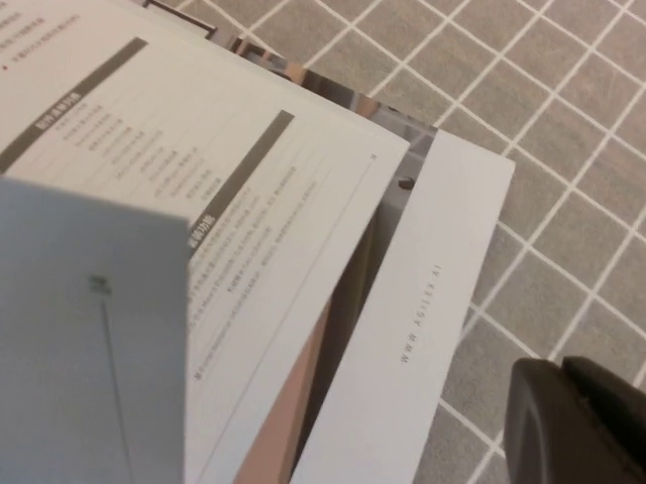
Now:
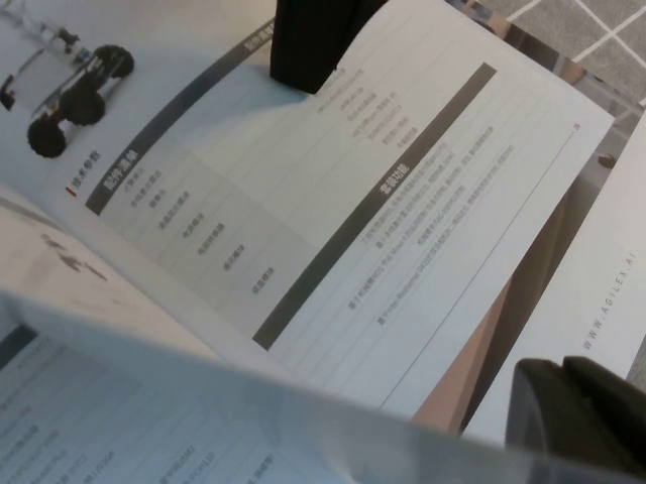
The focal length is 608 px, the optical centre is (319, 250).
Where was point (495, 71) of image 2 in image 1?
[292, 116]
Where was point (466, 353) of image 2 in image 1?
[292, 387]
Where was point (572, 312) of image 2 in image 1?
[388, 328]
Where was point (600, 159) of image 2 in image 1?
[399, 183]
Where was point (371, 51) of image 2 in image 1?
[170, 112]
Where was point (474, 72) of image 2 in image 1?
[273, 119]
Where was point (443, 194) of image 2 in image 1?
[250, 238]
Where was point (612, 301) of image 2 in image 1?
[423, 313]
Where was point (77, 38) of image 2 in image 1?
out of view
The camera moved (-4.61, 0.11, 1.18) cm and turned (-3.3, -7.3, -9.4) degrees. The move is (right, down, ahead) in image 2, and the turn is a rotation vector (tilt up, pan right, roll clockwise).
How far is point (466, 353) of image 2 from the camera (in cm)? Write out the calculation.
Match in image 1: (292, 387)
Lens distortion: small
With the camera's turn undone = (292, 387) rotated by (3.3, 7.3, 9.4) degrees = (350, 351)
Shift in x = 350 - 466 = -116 px
Pixels from centre = 350 - 319 = 31 px
Depth = (focal length * move right - pixels from centre * move ahead) / shift = (608 * (-4.61) - 31 * 1.18) / (-116) = (-2802.88 - 36.58) / (-116) = -2839.46 / (-116) = 24.5 cm
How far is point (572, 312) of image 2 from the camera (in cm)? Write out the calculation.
Match in image 1: (388, 328)
Lens distortion: small
With the camera's turn undone = (388, 328) rotated by (3.3, 7.3, 9.4) degrees = (456, 311)
Shift in x = 456 - 572 = -116 px
Pixels from centre = 456 - 319 = 137 px
Depth = (focal length * move right - pixels from centre * move ahead) / shift = (608 * (-4.61) - 137 * 1.18) / (-116) = (-2802.88 - 161.66) / (-116) = -2964.54 / (-116) = 25.6 cm
